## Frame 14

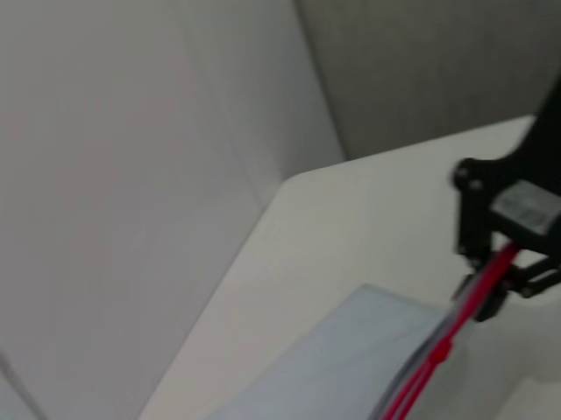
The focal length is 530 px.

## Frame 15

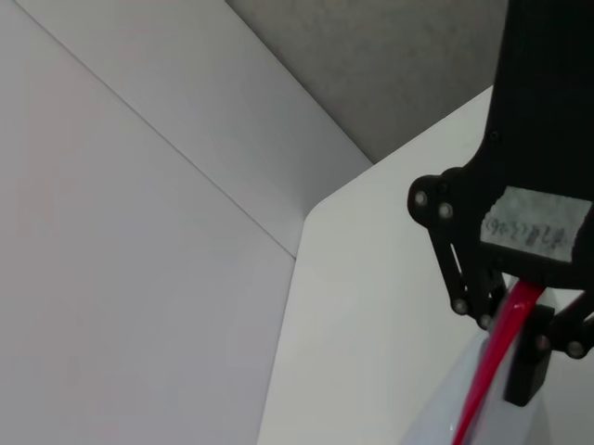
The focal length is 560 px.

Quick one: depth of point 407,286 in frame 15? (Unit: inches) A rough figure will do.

around 16 inches

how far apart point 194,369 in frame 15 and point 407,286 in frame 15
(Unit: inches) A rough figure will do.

around 7 inches

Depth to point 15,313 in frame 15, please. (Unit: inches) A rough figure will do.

around 14 inches

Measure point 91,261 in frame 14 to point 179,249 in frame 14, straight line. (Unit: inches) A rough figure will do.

around 4 inches

